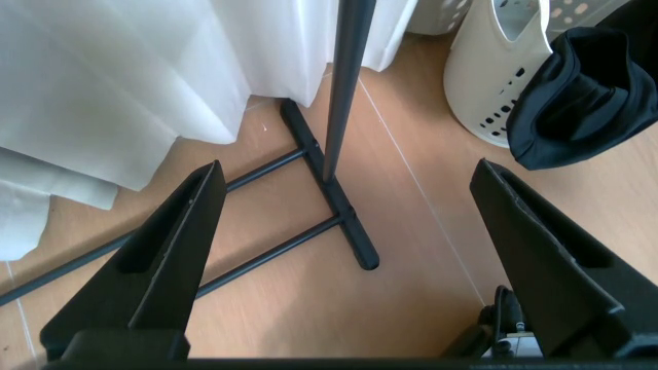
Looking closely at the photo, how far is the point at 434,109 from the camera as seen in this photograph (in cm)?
79.3

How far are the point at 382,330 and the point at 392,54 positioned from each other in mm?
578

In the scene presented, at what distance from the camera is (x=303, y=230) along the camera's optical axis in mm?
719

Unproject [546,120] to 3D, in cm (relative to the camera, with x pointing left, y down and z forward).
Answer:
(-33.4, -9.6, 50.4)

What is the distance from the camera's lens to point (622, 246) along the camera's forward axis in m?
0.733

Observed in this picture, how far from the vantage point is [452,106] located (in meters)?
0.763

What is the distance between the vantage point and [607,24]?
1.884 ft

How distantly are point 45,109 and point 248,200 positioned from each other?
1.258 ft

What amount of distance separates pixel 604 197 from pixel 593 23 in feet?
1.267

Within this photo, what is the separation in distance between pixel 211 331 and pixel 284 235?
0.778ft

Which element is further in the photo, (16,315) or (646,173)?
(646,173)

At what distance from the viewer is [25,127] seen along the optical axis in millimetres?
402

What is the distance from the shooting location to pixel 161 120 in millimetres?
625

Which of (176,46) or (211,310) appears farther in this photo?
(211,310)

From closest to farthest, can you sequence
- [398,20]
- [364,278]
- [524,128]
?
[524,128] → [398,20] → [364,278]

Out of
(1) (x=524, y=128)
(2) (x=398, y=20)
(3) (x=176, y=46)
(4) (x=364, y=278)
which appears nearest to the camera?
(3) (x=176, y=46)

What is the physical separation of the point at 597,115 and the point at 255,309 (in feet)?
2.182

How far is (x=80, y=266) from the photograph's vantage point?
2.218ft

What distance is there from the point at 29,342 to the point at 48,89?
546 millimetres

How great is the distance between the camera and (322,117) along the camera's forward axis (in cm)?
77.7

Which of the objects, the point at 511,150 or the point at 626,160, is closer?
the point at 511,150

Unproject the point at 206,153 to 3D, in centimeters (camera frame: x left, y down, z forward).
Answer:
(26.2, -6.8, 74.3)

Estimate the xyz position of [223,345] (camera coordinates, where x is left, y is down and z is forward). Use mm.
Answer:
(202, 321, 666)
